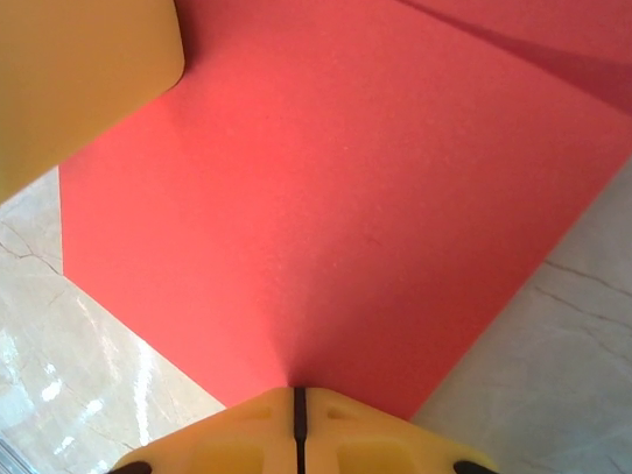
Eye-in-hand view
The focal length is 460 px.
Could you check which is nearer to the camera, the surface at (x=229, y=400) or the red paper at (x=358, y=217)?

The red paper at (x=358, y=217), I think.

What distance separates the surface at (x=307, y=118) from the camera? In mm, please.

About 67 millimetres.

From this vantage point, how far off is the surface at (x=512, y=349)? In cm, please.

6.5 centimetres.

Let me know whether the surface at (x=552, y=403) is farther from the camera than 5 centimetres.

yes

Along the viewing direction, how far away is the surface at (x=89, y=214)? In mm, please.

Depth: 105 millimetres.

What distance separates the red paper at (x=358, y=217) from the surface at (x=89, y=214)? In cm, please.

Roughly 7.0 centimetres in a straight line.

